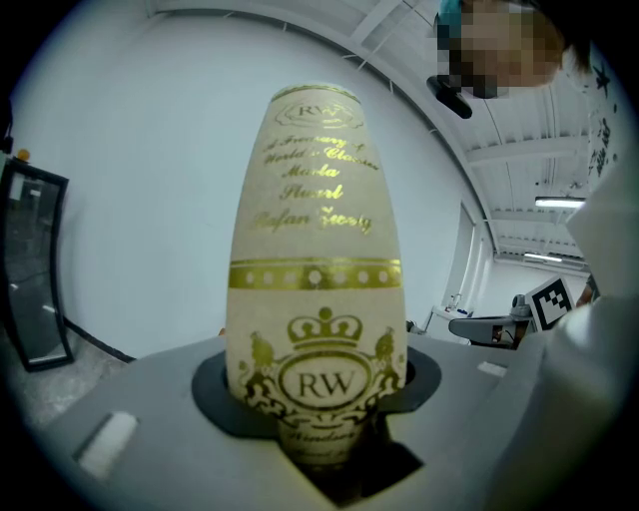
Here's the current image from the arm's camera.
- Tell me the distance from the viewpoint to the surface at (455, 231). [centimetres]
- I'd say 146.1 centimetres.
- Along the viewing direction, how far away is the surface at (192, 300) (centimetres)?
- Around 55.1 centimetres.
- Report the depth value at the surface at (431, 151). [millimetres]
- Somewhere near 1159 millimetres.
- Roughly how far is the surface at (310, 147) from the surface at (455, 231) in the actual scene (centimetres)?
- 220.0 centimetres
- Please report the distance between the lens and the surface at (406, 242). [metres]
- It's about 1.077 metres away.
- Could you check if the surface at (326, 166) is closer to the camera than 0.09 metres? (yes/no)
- Yes
